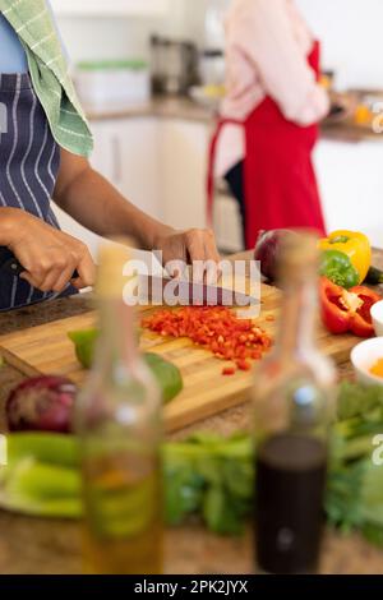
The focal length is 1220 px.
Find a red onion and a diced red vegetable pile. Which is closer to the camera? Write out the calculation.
Red onion: pixel (41, 405), depth ≈ 120.6 cm
Diced red vegetable pile: pixel (213, 333), depth ≈ 149.4 cm
Depths: 120.6 < 149.4
Closer: red onion
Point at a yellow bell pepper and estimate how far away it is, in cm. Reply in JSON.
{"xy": [351, 249], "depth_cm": 172.1}
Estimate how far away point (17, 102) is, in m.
1.687
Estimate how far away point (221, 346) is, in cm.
146.1
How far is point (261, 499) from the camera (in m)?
1.046
